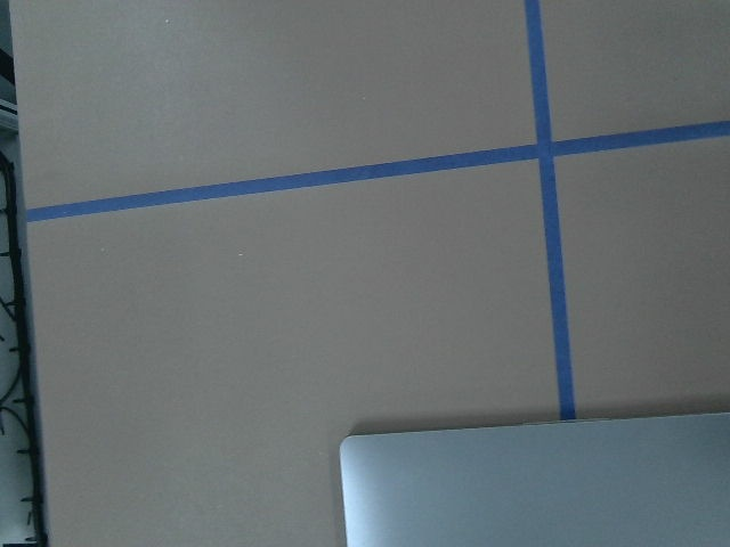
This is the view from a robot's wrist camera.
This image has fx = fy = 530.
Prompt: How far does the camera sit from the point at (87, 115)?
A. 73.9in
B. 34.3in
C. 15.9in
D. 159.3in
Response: C

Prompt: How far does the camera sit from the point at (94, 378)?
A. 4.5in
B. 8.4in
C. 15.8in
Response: C

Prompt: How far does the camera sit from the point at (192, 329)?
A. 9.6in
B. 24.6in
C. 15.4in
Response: C

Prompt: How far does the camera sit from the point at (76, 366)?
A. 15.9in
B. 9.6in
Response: A

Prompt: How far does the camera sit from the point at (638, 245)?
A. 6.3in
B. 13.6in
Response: B

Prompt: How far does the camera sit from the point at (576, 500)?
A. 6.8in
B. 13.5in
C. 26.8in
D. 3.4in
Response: B

